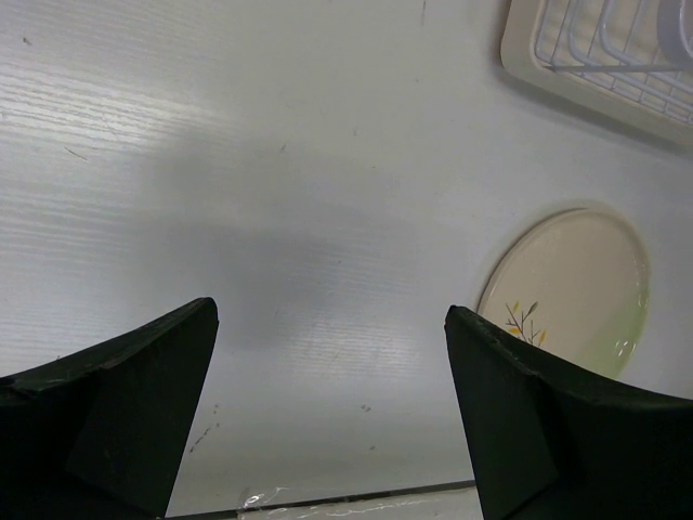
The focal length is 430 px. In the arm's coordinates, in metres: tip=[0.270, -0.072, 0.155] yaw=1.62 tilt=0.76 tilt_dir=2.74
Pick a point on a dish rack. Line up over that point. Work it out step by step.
Dish rack: pixel (592, 53)
Spot straight below the gripper: (254, 246)
Offset right in the picture: about 0.228 m
Offset up in the picture: about 0.130 m
Picture right, in the arm's axes = (cos(yaw), sin(yaw)) = (cos(1.62), sin(1.62)) = (-0.049, 0.999)
Picture up, in the arm's axes = (-sin(yaw), cos(yaw)) = (-0.999, -0.049)
Move = offset right * picture right + offset up * picture up = 0.228 * (-0.049, 0.999) + 0.130 * (-0.999, -0.049) = (-0.141, 0.221) m
Target = tip + move = (0.270, -0.072) + (-0.141, 0.221) = (0.129, 0.149) m
Distance to move = sqrt((-0.141)^2 + 0.221^2) = 0.262 m
Lined up before the move (within 0.02 m)? 0.262 >= 0.02, so no
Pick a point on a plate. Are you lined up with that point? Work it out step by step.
Plate: pixel (569, 289)
Spot straight below the gripper: (254, 246)
Offset right in the picture: about 0.286 m
Offset up in the picture: about -0.056 m
Picture right, in the arm's axes = (cos(yaw), sin(yaw)) = (cos(1.62), sin(1.62)) = (-0.049, 0.999)
Picture up, in the arm's axes = (-sin(yaw), cos(yaw)) = (-0.999, -0.049)
Move = offset right * picture right + offset up * picture up = 0.286 * (-0.049, 0.999) + (-0.056) * (-0.999, -0.049) = (0.042, 0.288) m
Target = tip + move = (0.270, -0.072) + (0.042, 0.288) = (0.312, 0.216) m
Distance to move = sqrt(0.042^2 + 0.288^2) = 0.291 m
Lined up (within 0.02 m)? 0.291 >= 0.02, so no
